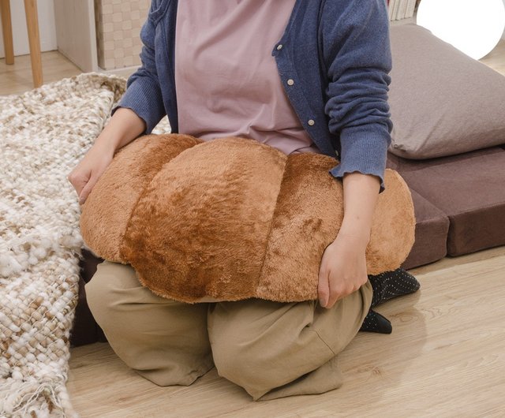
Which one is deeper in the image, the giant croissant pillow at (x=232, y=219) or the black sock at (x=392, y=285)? The black sock.
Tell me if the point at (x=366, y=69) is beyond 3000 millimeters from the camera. No.
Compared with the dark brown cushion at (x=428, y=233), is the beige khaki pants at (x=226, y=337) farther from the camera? No.
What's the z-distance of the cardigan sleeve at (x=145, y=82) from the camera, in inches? 87.0 inches.
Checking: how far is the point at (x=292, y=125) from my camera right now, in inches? 82.4 inches.
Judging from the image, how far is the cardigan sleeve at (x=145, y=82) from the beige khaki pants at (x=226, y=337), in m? 0.522 meters.
